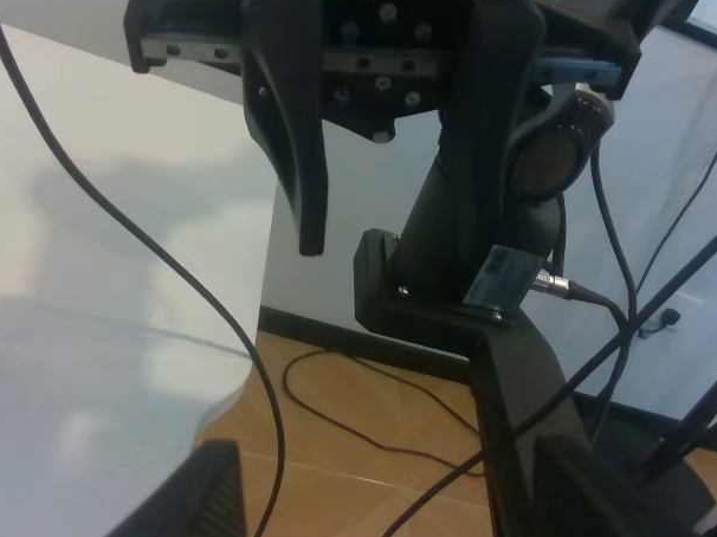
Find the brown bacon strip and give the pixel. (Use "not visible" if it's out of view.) not visible
Looking at this photo, is the spot at (210,144) or the spot at (561,331) farther from where the picture was taken? Farther: the spot at (561,331)
